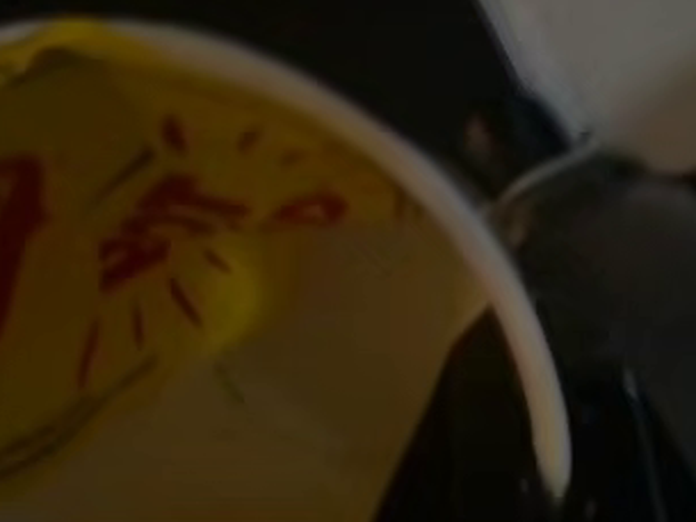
Input: Quick one: the point at (418, 466) or the point at (12, 302), which is farther out from the camera?
Output: Farther: the point at (12, 302)
Input: Estimate the true distance between the point at (240, 384) and the point at (12, 302).
Output: Approximately 5 centimeters.
Input: Need the closer of the point at (10, 409) and the point at (530, 429) to the camera.
Output: Pretty sure it's the point at (530, 429).
Input: Identify the one closer to the camera: the point at (512, 324) or the point at (240, 384).
Output: I'd say the point at (512, 324).
Input: Say the depth of the point at (414, 516).
Output: It's roughly 7 centimeters from the lens.
